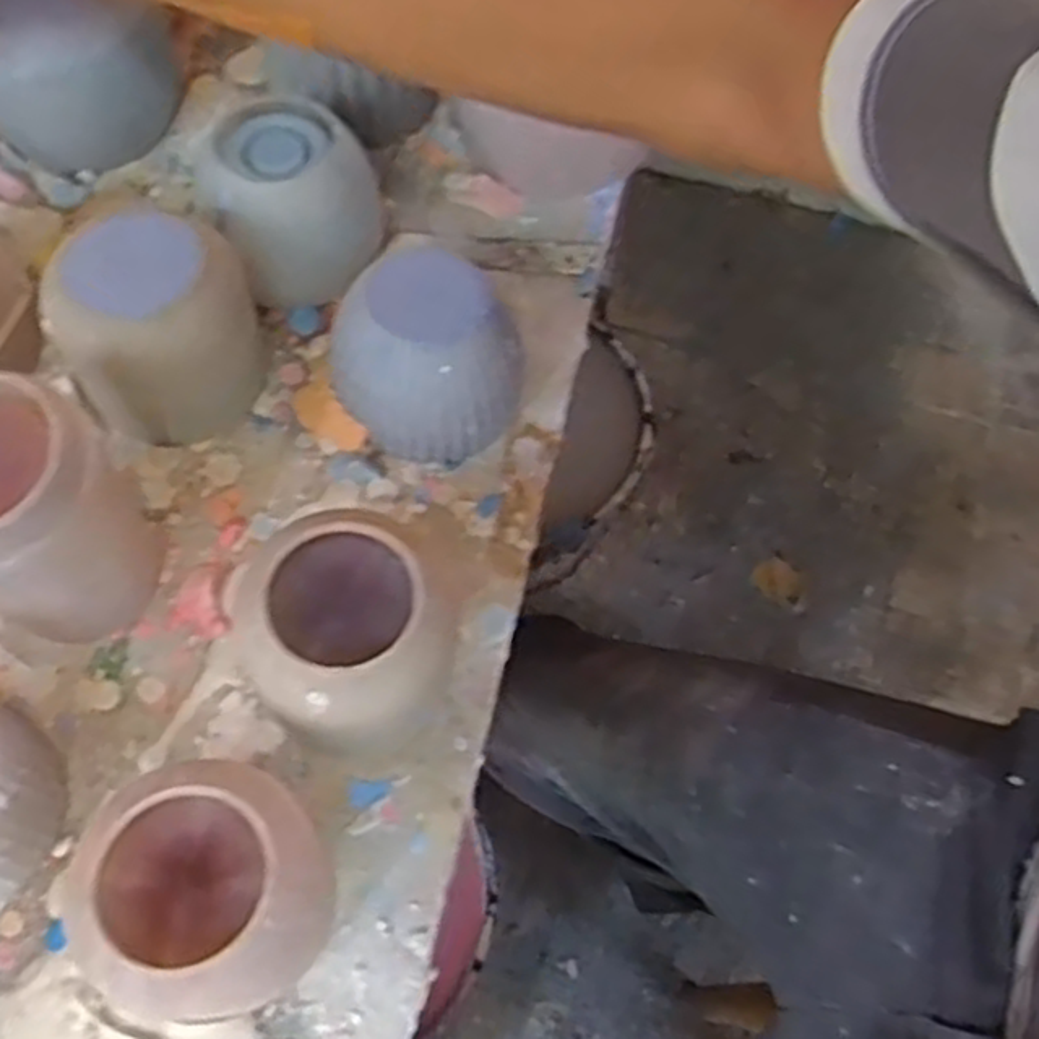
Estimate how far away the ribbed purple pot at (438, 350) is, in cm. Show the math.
Edge pixels: (422, 237), (422, 463)
Actual size ≈ 9.6 cm
Size in the image = 463 − 237 = 226 px
Focal length ≈ 1050 px
Depth = focal length × actual size / size in the image = 1050 × 9.6 / 226 = 44.6 cm
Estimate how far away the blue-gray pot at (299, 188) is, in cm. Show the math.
Edge pixels: (235, 108), (343, 294)
Actual size ≈ 9.8 cm
Size in the image = √((343 − 235)² + (294 − 108)²) = 215 px
Depth = focal length × actual size / size in the image = 1050 × 9.8 / 215 = 47.9 cm
